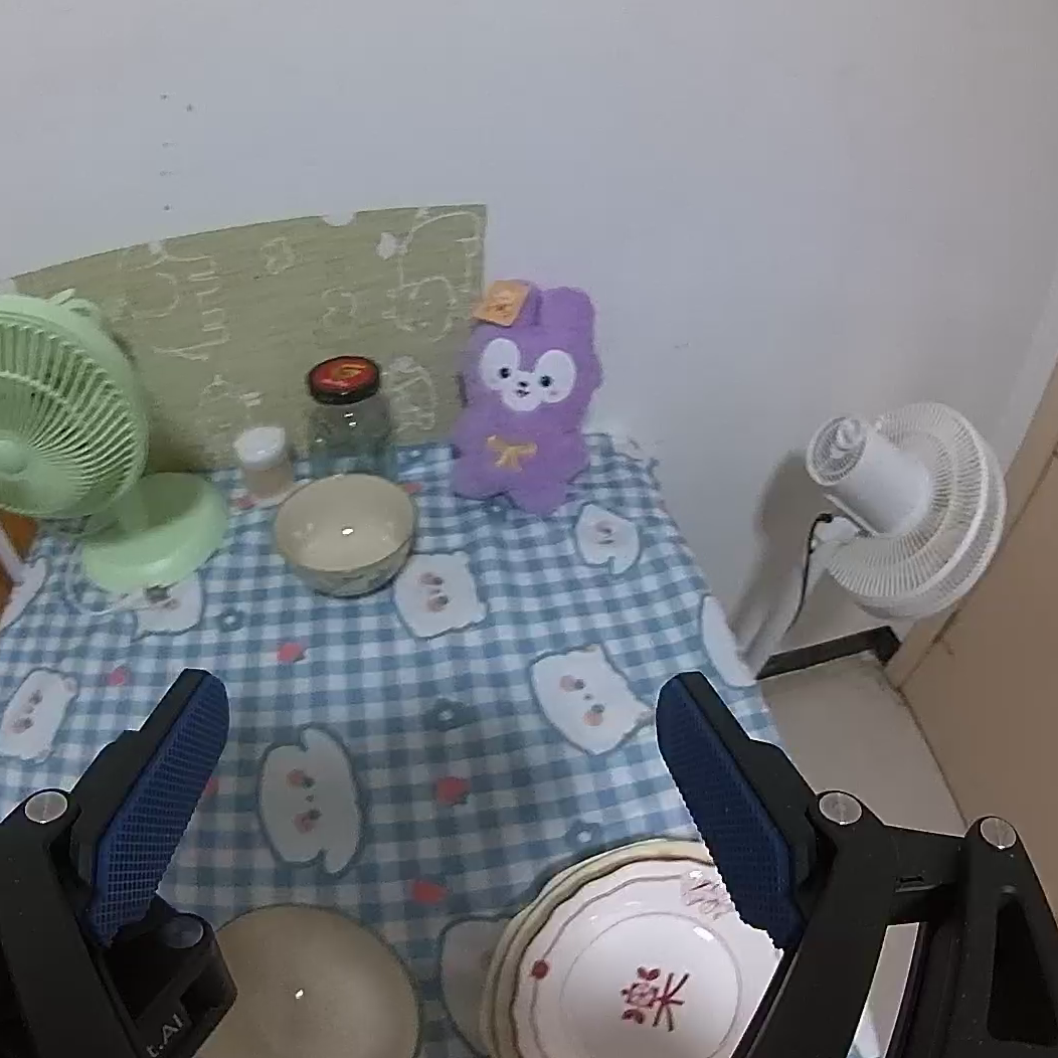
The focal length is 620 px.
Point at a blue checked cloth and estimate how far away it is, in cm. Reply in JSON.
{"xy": [443, 736], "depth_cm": 44.8}
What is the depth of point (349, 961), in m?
0.262
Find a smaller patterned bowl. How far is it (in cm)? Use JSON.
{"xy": [342, 532], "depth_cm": 57.0}
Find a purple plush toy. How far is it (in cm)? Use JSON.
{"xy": [532, 373], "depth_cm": 56.8}
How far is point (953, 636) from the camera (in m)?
0.991
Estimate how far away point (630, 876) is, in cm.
31.1
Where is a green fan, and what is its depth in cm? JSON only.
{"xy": [29, 414], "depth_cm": 36.7}
